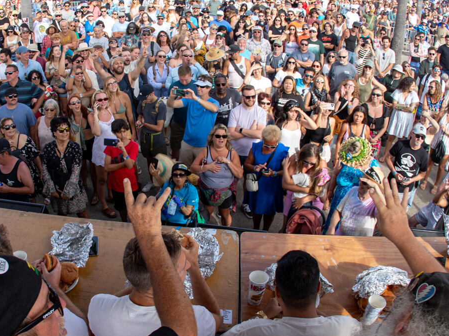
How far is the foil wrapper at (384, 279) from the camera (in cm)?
290.4
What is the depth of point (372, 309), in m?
2.486
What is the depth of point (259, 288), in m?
2.898
